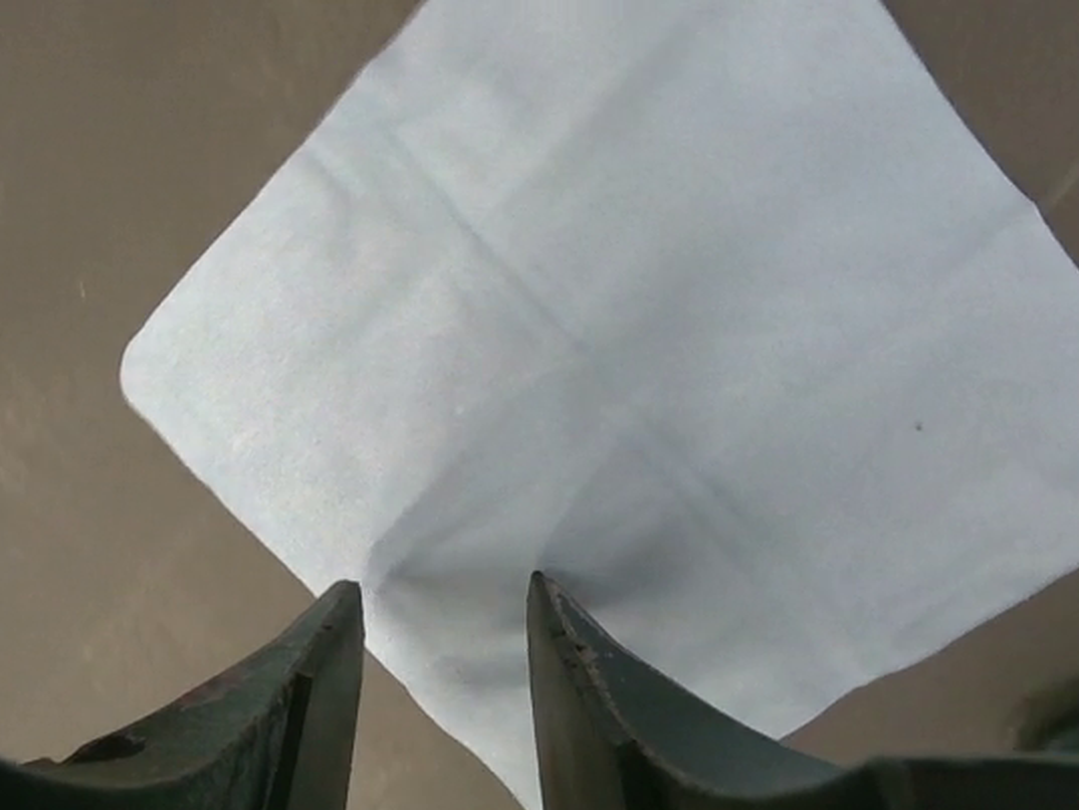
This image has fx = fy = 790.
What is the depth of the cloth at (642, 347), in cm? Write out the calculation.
Real size ≈ 14.0 cm
Opposite edges: (370, 64), (933, 649)
Apparent size = √((933 - 370)² + (649 - 64)²) = 812 px
Depth = focal length × real size / apparent size = 790 × 14.0 / 812 = 13.6 cm
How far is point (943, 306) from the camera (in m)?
0.121
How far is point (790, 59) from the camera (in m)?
0.114
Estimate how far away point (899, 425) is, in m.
0.129
